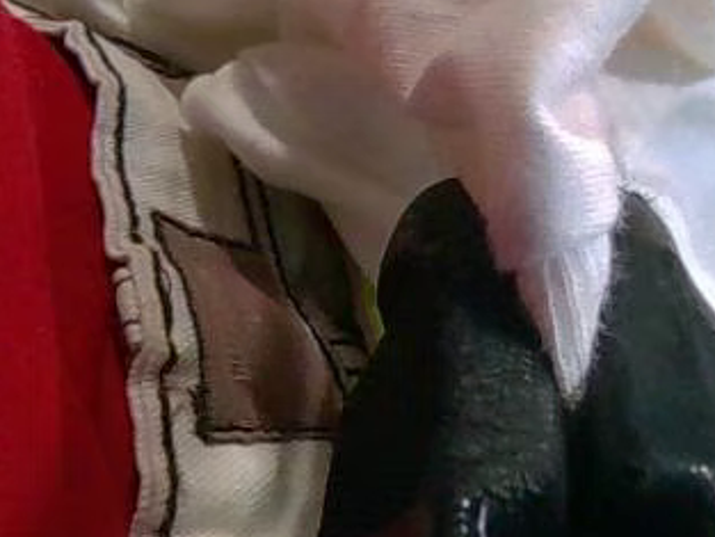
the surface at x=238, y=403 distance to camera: 0.134 m
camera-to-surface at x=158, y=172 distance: 0.154 m
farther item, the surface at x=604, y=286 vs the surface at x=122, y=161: the surface at x=122, y=161
